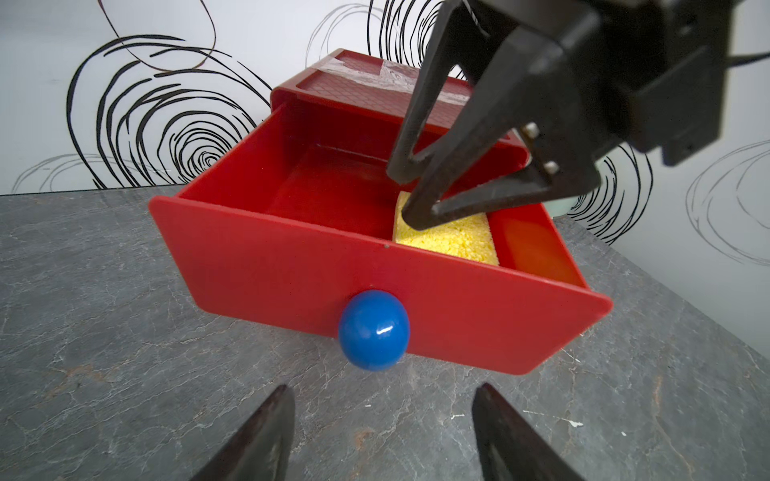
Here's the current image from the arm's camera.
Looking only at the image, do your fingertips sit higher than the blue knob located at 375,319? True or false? False.
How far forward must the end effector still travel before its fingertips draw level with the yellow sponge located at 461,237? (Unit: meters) Approx. 0.094 m.
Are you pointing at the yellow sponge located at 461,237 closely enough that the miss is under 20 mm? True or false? False.
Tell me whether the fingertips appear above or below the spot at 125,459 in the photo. Above.
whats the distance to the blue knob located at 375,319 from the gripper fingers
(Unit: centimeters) Approx. 2.5 cm.
